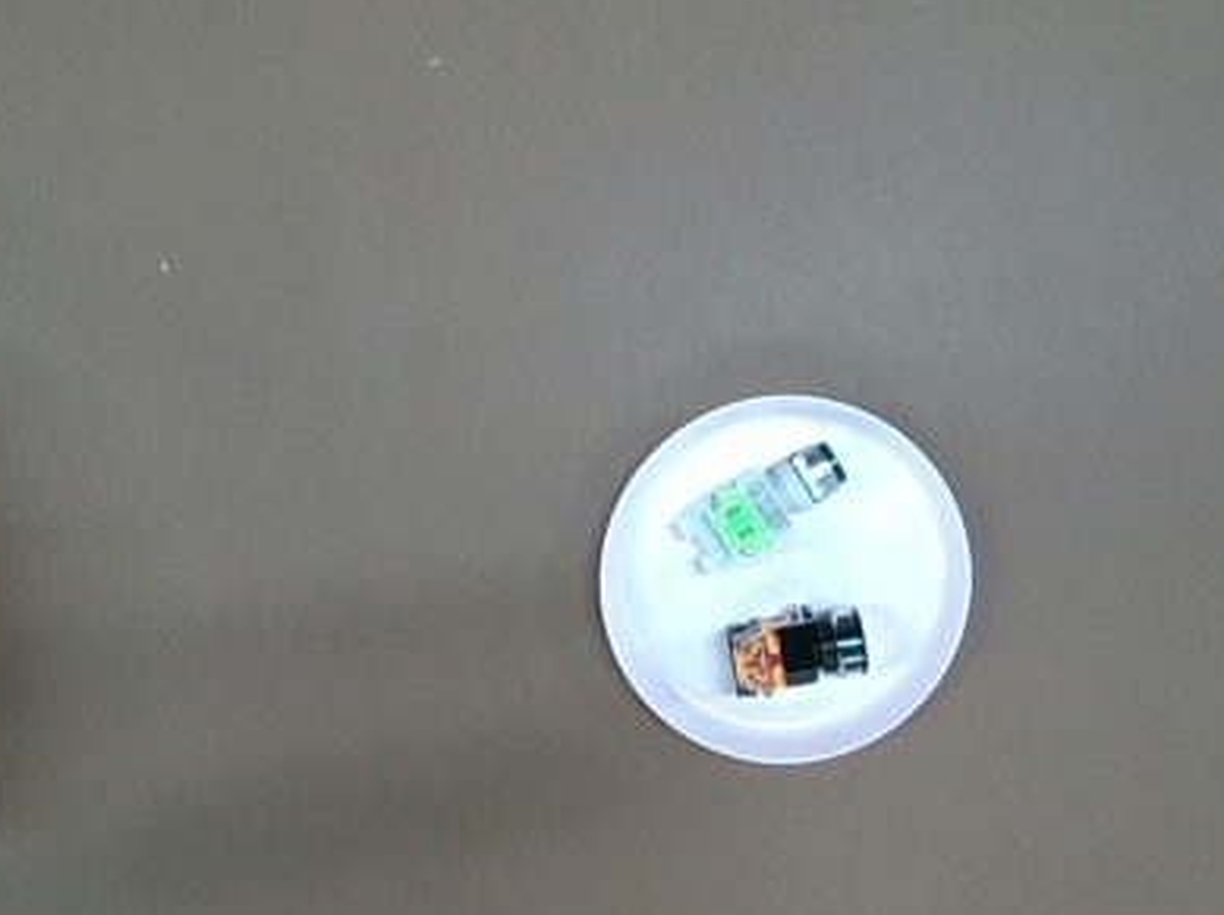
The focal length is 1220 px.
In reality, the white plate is 18.3 centimetres wide.
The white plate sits 61.9 centimetres from the camera.
